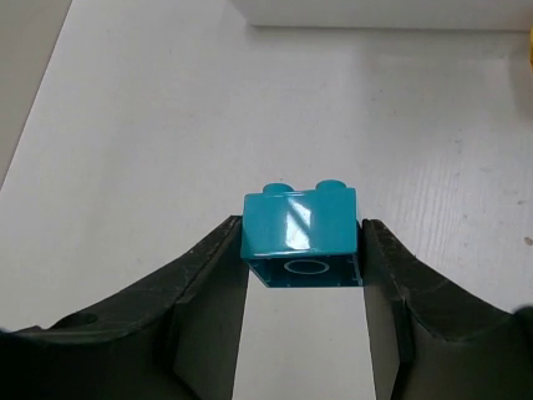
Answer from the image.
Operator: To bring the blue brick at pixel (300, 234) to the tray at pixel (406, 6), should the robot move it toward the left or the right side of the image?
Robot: Right.
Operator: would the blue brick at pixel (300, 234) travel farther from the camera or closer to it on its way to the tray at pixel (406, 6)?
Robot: Farther.
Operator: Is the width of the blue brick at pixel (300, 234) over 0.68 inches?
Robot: Yes.
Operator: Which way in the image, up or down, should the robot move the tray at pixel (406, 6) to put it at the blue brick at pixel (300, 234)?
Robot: Down.
